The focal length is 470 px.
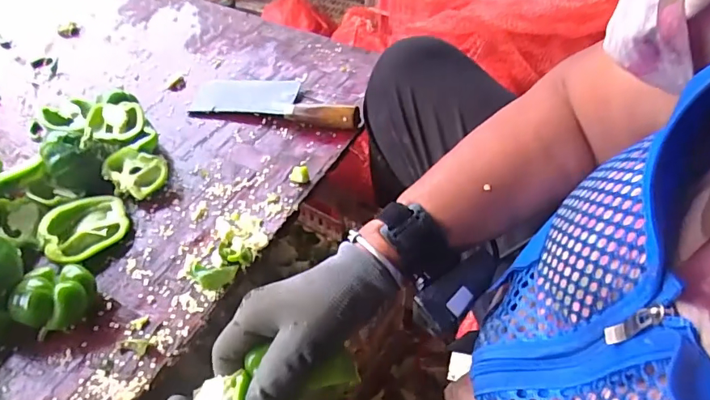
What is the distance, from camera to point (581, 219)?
256mm

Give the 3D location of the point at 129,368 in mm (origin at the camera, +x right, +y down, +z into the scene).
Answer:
(-209, 156, 432)

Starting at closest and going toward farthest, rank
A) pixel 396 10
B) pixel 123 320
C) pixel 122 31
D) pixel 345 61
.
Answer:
1. pixel 123 320
2. pixel 345 61
3. pixel 122 31
4. pixel 396 10

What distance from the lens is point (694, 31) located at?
219mm

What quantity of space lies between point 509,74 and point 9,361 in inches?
31.97

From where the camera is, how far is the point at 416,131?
0.496m

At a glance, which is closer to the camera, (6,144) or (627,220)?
(627,220)

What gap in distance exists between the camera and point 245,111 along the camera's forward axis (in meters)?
0.644

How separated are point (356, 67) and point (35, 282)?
48.7 centimetres

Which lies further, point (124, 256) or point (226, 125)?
point (226, 125)

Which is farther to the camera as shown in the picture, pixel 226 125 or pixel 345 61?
pixel 345 61

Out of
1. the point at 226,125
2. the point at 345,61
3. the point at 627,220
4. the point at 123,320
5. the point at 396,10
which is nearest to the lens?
the point at 627,220

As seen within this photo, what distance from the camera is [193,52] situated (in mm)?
744

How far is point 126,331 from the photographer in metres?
0.452

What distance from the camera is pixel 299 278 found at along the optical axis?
32.8 centimetres

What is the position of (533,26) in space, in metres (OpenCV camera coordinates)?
(0.298, -0.290, 0.778)

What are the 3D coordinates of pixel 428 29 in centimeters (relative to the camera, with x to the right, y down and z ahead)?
(14.2, -32.7, 89.6)

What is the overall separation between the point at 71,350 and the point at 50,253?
10.5cm

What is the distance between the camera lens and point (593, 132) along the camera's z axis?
323 mm

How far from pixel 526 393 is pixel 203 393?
20.8cm

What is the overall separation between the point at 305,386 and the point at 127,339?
0.228m

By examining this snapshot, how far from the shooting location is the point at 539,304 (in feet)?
0.883
